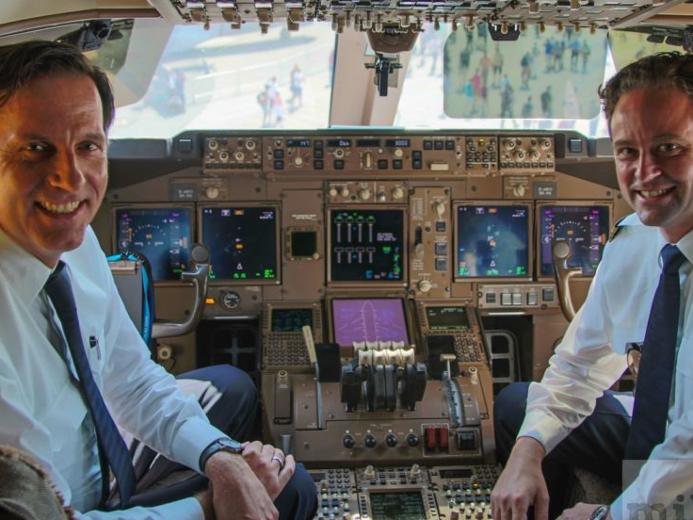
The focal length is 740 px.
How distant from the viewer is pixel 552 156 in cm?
358

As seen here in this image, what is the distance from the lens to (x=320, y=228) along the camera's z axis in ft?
11.8

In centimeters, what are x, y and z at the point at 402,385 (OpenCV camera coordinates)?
(23, 51, 303)

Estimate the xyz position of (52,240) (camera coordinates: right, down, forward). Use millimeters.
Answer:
(-623, -41, 1574)

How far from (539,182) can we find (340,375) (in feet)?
4.59

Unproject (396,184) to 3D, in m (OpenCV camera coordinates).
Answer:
(0.24, -0.37, 3.59)

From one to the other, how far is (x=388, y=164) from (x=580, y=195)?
987 mm

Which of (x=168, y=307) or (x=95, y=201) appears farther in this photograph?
(x=168, y=307)

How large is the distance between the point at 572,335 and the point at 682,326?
42 cm

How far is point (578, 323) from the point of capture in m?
2.27

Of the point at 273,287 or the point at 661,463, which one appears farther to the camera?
the point at 273,287

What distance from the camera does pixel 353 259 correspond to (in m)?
3.61

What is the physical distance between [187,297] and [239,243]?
36 cm

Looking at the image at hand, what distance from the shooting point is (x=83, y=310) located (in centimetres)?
185

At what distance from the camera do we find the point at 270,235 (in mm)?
3601

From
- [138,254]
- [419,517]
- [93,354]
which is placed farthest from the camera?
[138,254]

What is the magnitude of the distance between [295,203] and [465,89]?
3.85ft

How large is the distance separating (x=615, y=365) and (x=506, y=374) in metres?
1.58

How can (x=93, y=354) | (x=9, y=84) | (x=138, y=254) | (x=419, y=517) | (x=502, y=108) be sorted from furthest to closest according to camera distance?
1. (x=502, y=108)
2. (x=138, y=254)
3. (x=419, y=517)
4. (x=93, y=354)
5. (x=9, y=84)

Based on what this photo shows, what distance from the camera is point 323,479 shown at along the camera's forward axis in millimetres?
2834

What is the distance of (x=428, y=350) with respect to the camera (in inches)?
132

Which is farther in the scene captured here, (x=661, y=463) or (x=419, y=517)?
(x=419, y=517)

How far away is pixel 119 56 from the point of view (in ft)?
12.9
